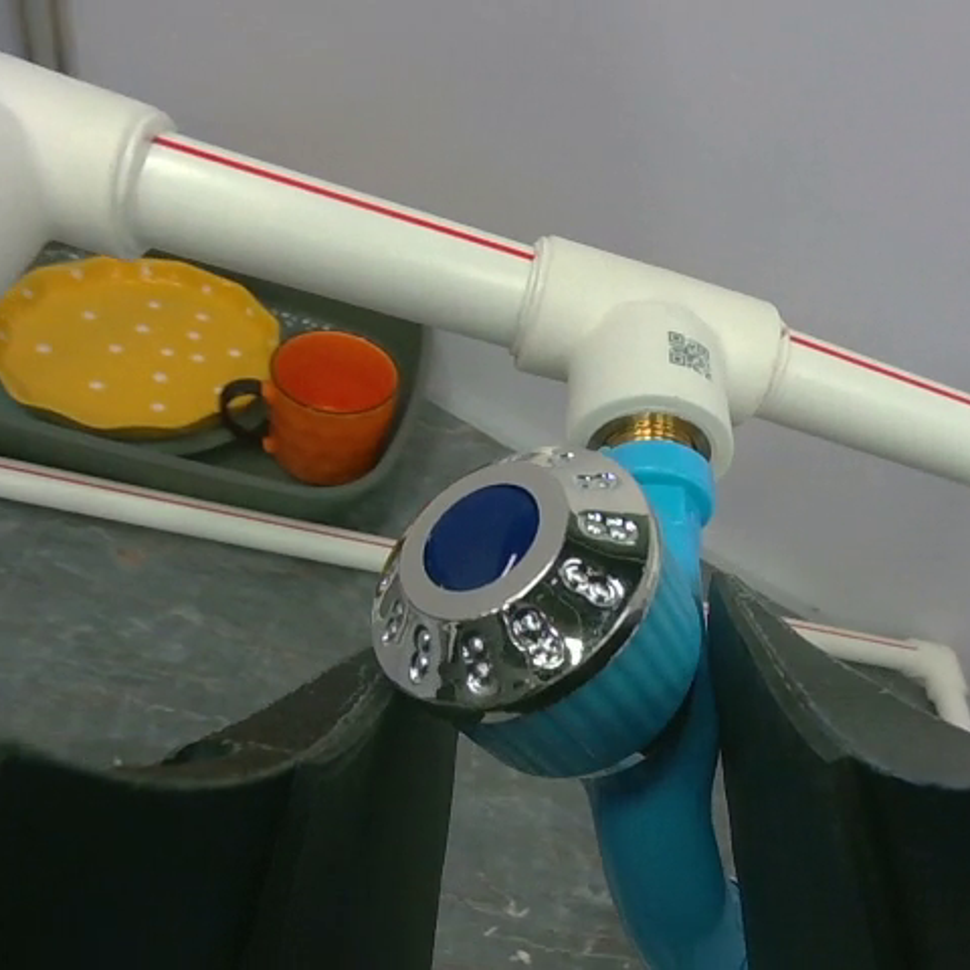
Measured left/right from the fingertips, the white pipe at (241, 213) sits 7cm to the left.
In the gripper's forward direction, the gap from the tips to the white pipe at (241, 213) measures 7cm.
